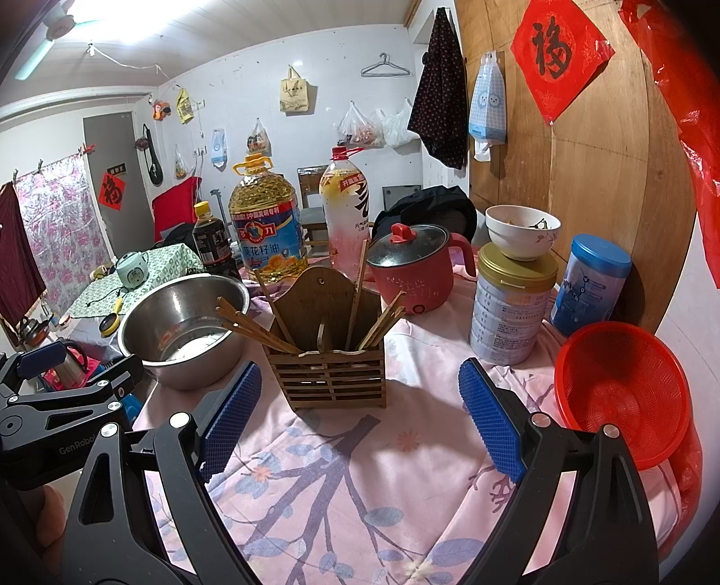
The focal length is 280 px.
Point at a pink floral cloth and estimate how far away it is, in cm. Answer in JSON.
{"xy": [396, 494], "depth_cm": 25.5}
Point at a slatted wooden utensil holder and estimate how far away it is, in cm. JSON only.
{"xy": [328, 378], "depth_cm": 33.4}
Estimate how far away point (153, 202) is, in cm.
226.7
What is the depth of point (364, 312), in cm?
34.6
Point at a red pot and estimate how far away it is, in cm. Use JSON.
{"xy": [411, 258], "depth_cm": 46.0}
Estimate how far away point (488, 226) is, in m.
0.351
